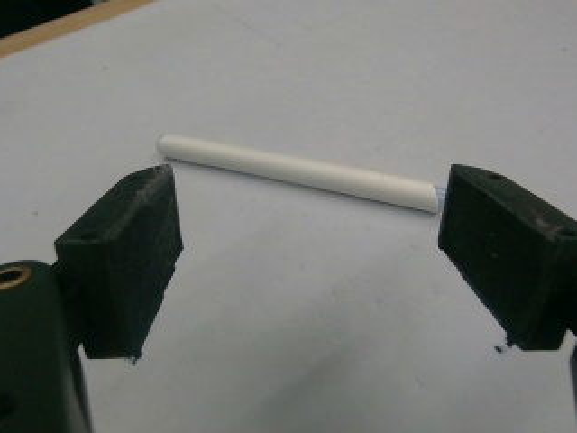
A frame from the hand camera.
The camera depth at pixel (220, 417) is 13.0 cm.
Pixel (363, 31) lies at roughly 27.7 cm from the camera.
Pixel (534, 60) and pixel (44, 36) sit about 41.0 cm from each other.
Of the two, pixel (426, 38) and pixel (44, 36), the one nearest the camera is pixel (426, 38).
Pixel (210, 154) is at a depth of 19.9 cm.
Between pixel (534, 60) and pixel (92, 226), the one that lies farther from the camera is pixel (534, 60).
The real-world distance between pixel (426, 38) and pixel (92, 226) is approximately 25.8 cm.
